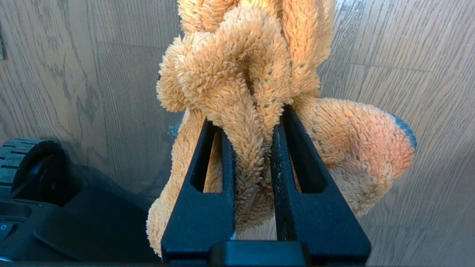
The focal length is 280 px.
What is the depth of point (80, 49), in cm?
43.3
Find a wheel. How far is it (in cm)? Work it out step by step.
Pixel: (12, 161)
Edges: (3, 144), (25, 179)
Apparent span = √((25 − 3)² + (179 − 144)²) = 41 px
Actual span ≈ 6.4 cm
Depth = focal length × actual span / apparent span = 280 × 6.4 / 41 = 43.7 cm
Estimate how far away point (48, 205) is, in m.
0.35
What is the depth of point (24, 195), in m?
0.41
